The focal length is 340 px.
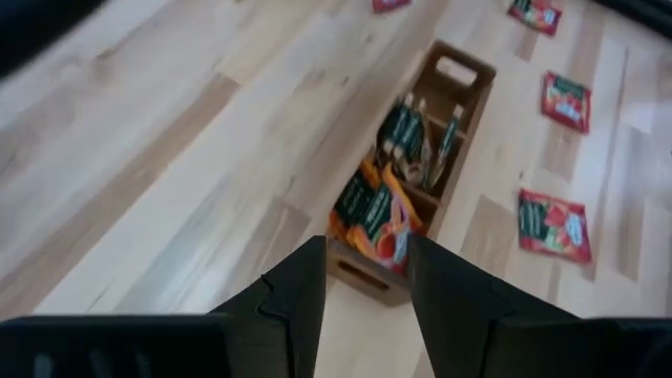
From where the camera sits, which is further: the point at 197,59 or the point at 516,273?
the point at 197,59

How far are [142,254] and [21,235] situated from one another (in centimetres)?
8.7

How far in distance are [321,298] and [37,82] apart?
363mm

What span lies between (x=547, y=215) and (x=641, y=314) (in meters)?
0.122

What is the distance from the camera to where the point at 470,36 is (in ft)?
1.459

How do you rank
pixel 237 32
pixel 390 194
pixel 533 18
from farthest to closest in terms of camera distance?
pixel 533 18, pixel 237 32, pixel 390 194

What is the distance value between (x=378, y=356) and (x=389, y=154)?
6.19 inches

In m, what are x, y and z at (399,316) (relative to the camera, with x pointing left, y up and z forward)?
(-0.050, -0.103, 0.280)

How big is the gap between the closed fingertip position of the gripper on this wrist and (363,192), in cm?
14.4

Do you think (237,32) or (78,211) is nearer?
(78,211)

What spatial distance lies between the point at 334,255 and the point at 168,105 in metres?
0.220

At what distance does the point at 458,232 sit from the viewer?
32.2cm

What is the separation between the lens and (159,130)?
1.008 feet

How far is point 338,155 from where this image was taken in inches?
13.08

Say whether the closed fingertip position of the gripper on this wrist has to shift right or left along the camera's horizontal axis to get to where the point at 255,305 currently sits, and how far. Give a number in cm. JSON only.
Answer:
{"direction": "left", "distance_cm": 2.6}

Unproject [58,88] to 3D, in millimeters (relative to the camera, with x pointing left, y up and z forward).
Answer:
(254, 94, 305)

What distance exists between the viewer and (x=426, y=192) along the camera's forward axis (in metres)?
0.289

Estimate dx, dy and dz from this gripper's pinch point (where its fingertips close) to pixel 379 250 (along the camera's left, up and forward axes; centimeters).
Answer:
(-1.9, -2.3, 13.4)

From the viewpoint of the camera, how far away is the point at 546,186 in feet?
1.197

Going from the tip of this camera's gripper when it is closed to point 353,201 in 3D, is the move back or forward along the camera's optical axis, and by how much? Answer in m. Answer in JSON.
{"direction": "forward", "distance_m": 0.137}

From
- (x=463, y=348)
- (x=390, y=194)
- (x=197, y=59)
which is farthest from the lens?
(x=197, y=59)

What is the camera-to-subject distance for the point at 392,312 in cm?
28.0

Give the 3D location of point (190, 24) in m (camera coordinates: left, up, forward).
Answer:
(0.160, 0.181, 0.365)

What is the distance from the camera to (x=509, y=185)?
0.356 m

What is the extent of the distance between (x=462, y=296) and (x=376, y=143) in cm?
21.2

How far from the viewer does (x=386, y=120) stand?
0.274 m

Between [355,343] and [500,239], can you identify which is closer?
[355,343]
